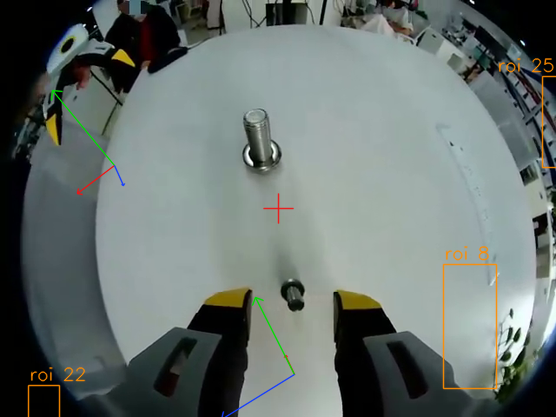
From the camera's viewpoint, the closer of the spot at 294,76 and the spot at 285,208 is the spot at 285,208.
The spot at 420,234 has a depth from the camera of 16.4 cm.
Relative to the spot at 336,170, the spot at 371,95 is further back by 3.7 cm.
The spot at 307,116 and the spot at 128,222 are 25.5 cm apart.
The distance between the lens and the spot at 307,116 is 20.1 cm.
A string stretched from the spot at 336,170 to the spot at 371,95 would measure 16.1 cm.
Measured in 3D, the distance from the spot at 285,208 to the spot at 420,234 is 15.2 cm.
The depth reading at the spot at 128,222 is 16.4 cm.
